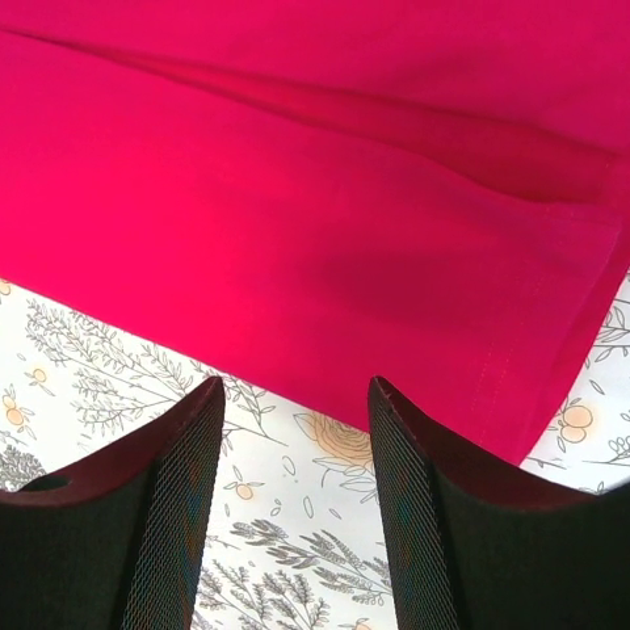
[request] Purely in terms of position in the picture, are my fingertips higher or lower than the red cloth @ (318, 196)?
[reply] lower
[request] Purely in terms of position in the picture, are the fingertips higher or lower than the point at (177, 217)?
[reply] lower
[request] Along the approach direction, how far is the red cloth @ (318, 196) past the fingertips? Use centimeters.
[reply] 8.1 cm
